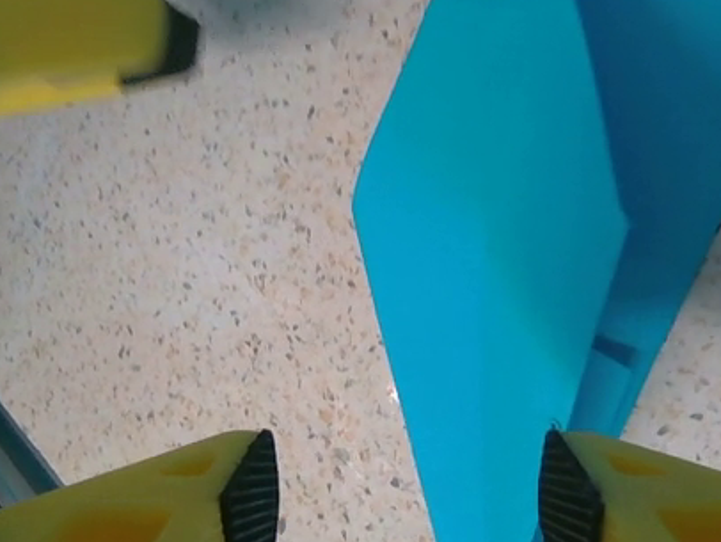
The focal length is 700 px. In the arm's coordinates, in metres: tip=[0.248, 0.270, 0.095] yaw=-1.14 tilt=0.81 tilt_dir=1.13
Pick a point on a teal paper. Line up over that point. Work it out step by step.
Teal paper: at (528, 320)
Where the gripper would land: (606, 393)
Offset right in the image ≈ -0.018 m
Offset up in the image ≈ 0.017 m
Image right, in the arm's axes = (cos(yaw), sin(yaw)) = (cos(-1.14), sin(-1.14)) = (0.418, -0.909)
Image up, in the arm's axes = (-sin(yaw), cos(yaw)) = (0.909, 0.418)
Move = offset right * image right + offset up * image up = -0.018 * (0.418, -0.909) + 0.017 * (0.909, 0.418) = (0.008, 0.023) m
Target = tip + move = (0.248, 0.270) + (0.008, 0.023) = (0.256, 0.293) m
Length of the move = sqrt(0.008^2 + 0.023^2) = 0.024 m
Lined up already (within 0.02 m)? 0.024 >= 0.02, so no
